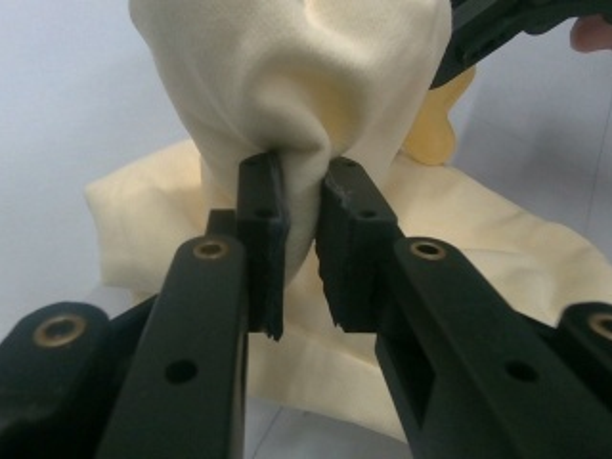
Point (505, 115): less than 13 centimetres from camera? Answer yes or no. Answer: No.
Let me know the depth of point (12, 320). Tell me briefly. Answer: 14.8 centimetres.
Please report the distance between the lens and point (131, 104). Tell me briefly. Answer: 22.0 centimetres.
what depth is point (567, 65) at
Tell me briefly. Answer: Point (567, 65) sits about 32.6 centimetres away.
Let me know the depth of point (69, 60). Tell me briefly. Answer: 22.8 centimetres or so.
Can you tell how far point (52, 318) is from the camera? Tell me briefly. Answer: I'd estimate 6.0 centimetres.
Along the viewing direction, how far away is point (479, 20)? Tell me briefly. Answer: Roughly 14.7 centimetres from the viewpoint.
